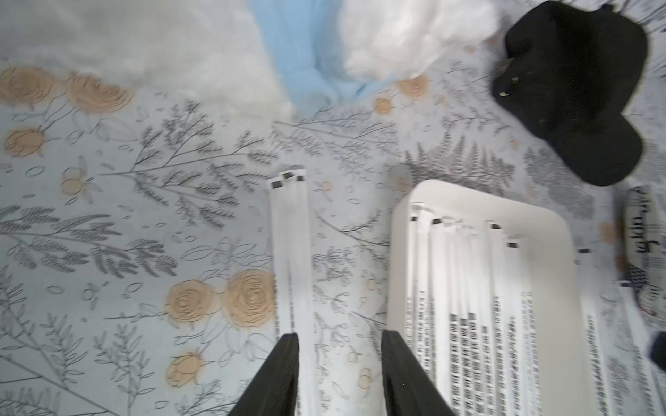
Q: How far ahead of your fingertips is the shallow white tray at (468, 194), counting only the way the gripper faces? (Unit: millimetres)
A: Around 133 millimetres.
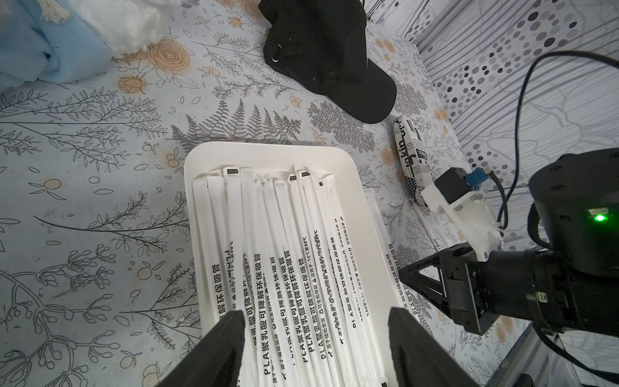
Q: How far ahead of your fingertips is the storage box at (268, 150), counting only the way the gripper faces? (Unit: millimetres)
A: Around 155 millimetres.
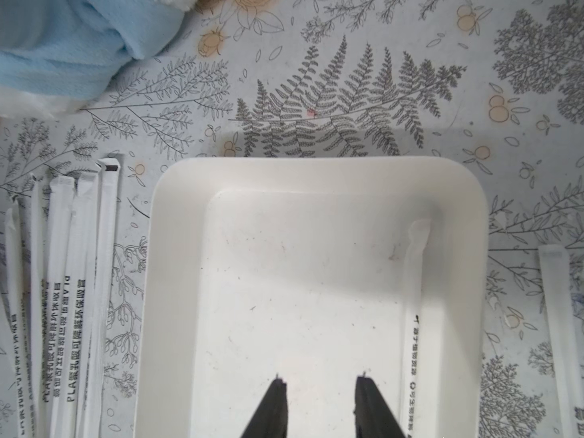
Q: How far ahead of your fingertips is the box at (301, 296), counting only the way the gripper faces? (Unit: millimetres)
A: Around 83 millimetres.
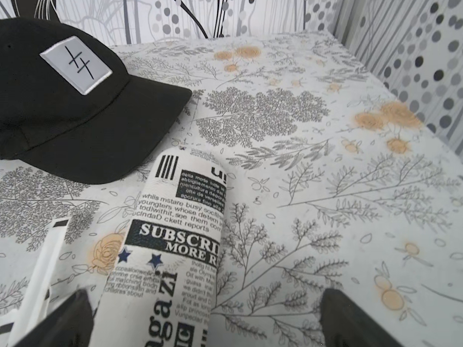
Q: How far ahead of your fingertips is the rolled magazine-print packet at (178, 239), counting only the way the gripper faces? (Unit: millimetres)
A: Around 52 millimetres.
